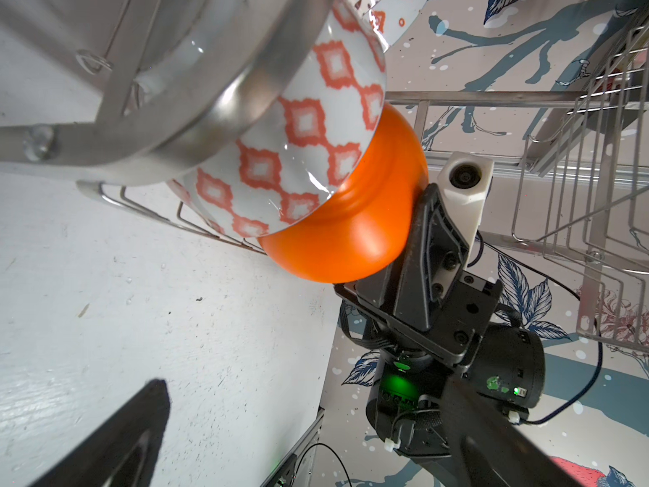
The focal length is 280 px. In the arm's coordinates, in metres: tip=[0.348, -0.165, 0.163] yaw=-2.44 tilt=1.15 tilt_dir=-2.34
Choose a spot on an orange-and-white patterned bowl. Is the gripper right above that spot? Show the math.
Orange-and-white patterned bowl: pixel (295, 135)
Going straight down, the gripper lands at: (40, 286)
Error right in the image ≈ 0.024 m
Error up in the image ≈ 0.074 m
Image right, in the arm's axes = (cos(yaw), sin(yaw)) = (cos(-2.44), sin(-2.44)) = (-0.764, -0.645)
Image up, in the arm's axes = (-sin(yaw), cos(yaw)) = (0.645, -0.764)
Move = error right × image right + error up × image up = 0.024 × (-0.764, -0.645) + 0.074 × (0.645, -0.764) = (0.029, -0.072) m
Goal = tip + move = (0.348, -0.165) + (0.029, -0.072) = (0.377, -0.237) m
Length of the move = √(0.029² + (-0.072)²) = 0.078 m
Lined up (within 0.02 m)? 0.078 ≥ 0.02, so no
